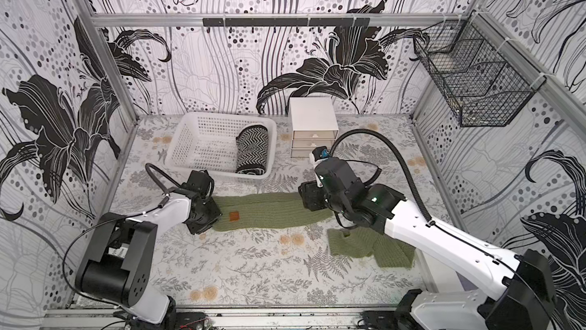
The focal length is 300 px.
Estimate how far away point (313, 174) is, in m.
1.05
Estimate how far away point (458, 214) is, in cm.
100.4
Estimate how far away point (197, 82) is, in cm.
114.9
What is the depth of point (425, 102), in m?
1.18
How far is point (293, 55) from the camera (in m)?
1.06
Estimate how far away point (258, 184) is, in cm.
102.6
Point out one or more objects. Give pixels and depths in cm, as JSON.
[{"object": "white plastic perforated basket", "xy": [199, 144], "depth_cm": 113.3}, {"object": "black white patterned knit scarf", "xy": [252, 140], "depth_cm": 102.9}]
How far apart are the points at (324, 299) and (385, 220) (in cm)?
39.9
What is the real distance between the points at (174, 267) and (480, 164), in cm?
97.8
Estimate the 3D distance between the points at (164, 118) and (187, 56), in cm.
30.0
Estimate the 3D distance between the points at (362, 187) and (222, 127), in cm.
64.1
